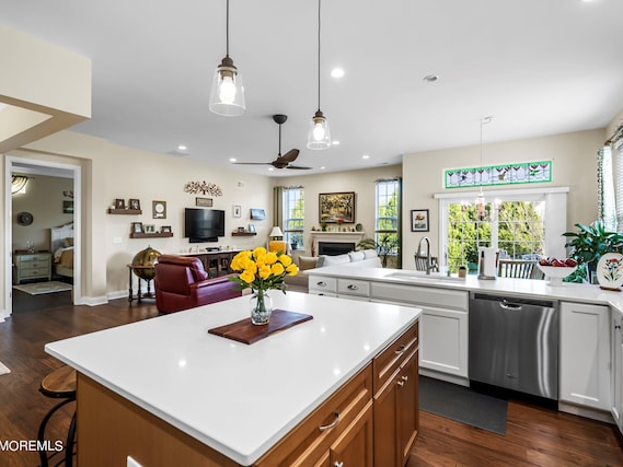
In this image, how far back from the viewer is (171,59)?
118 inches

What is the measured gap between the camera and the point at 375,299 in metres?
3.14

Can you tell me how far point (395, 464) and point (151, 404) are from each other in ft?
4.23

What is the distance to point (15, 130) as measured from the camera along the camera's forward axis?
365cm

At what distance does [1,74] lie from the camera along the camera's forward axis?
249 centimetres

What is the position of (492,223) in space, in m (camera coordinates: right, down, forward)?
(3.23, -0.18, 5.97)

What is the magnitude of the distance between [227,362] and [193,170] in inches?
275

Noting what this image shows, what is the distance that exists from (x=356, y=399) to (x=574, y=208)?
5794 mm

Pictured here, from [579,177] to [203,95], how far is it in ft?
18.7

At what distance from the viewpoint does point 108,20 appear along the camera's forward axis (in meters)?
2.41

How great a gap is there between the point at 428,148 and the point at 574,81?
280cm

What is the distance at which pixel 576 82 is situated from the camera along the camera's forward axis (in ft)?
11.6

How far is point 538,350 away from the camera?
98.5 inches

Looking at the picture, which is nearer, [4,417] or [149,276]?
[4,417]

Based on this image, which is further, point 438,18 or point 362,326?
point 438,18

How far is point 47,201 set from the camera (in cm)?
837

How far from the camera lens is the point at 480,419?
239 centimetres

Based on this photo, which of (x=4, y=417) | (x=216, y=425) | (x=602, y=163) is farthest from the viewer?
(x=602, y=163)

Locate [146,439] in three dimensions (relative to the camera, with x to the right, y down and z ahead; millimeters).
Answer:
(-494, 614, 971)

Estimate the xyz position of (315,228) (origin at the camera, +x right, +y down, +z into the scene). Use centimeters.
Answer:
(12, -15, 905)

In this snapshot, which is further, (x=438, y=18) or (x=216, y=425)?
(x=438, y=18)

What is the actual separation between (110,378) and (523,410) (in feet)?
9.25

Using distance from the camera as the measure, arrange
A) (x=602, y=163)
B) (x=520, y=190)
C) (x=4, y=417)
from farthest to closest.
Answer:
(x=520, y=190)
(x=602, y=163)
(x=4, y=417)
